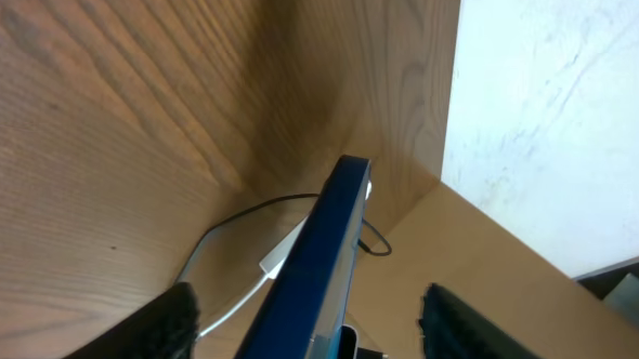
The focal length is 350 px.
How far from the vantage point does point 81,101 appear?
206 millimetres

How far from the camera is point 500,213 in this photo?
0.800 m

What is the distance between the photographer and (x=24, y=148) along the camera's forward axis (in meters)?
0.202

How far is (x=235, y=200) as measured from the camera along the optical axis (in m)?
0.381

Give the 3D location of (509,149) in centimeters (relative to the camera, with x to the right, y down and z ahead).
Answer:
(31.6, -4.9, 58.7)

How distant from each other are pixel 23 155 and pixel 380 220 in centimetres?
69.5

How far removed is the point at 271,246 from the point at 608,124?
441mm

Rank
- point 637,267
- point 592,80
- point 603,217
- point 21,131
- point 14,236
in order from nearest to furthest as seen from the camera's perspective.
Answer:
1. point 21,131
2. point 14,236
3. point 592,80
4. point 603,217
5. point 637,267

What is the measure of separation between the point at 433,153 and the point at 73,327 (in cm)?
66.6

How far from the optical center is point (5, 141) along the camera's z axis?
0.193m

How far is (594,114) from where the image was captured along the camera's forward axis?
0.400m

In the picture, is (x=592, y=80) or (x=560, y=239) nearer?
(x=592, y=80)

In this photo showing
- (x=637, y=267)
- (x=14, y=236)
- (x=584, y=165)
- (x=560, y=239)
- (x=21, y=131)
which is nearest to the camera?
(x=21, y=131)

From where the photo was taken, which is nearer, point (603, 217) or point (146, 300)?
point (146, 300)

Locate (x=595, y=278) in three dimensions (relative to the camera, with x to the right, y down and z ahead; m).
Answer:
(0.546, 0.196, 0.699)

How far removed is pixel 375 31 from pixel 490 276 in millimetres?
681

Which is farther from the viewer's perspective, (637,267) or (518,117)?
(637,267)

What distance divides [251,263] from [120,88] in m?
0.343

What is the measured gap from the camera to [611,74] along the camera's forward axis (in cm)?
34.6

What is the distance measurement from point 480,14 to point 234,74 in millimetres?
316

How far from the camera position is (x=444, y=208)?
2.976 feet

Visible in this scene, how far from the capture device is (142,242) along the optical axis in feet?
1.065

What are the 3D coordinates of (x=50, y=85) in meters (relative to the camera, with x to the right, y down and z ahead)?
(-0.149, -0.052, 0.190)
